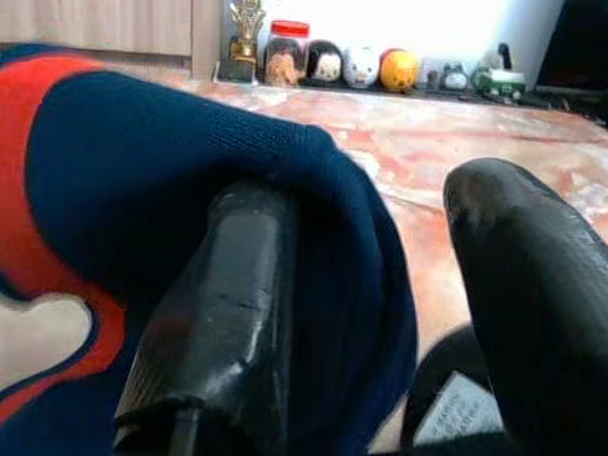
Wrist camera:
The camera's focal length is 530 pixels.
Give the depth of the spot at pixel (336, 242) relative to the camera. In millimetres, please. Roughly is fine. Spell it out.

Ninety-two millimetres.

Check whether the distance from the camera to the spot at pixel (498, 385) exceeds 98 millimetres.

No.

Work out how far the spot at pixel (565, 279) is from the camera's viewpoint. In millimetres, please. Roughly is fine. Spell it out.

Sixty-three millimetres.

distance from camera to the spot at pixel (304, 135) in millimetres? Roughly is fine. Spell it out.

Eighty-six millimetres.

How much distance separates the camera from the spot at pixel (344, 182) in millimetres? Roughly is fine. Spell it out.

Eighty-seven millimetres.

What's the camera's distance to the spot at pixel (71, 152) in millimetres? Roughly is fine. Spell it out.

Ninety-four millimetres.

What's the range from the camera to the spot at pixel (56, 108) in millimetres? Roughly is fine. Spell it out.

Ninety-two millimetres.

